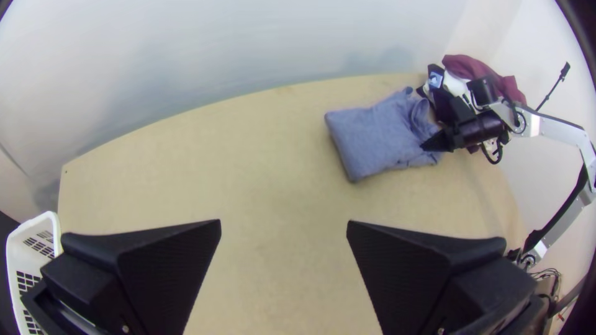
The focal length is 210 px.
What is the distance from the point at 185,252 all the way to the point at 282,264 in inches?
9.59

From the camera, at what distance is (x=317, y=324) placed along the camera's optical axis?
248mm

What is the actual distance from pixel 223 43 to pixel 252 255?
46.0 cm

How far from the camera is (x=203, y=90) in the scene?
0.52 meters

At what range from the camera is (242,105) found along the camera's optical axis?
1.421ft

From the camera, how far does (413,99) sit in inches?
16.33

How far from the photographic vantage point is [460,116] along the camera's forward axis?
0.30 m

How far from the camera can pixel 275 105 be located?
439 mm

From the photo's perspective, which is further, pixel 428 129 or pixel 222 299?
pixel 428 129

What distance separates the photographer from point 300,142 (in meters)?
0.40

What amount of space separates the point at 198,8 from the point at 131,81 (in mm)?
237

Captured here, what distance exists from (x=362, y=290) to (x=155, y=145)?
45.0cm

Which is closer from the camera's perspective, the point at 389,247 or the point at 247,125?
the point at 389,247

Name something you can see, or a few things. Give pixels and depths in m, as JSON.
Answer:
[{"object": "t-shirt", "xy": [379, 133], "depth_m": 0.368}]

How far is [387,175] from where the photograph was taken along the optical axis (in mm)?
380

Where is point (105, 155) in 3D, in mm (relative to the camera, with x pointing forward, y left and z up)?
(344, 382, 35)

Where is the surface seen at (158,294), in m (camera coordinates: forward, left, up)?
(0.052, 0.040, -0.040)

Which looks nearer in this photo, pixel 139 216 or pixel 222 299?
pixel 222 299
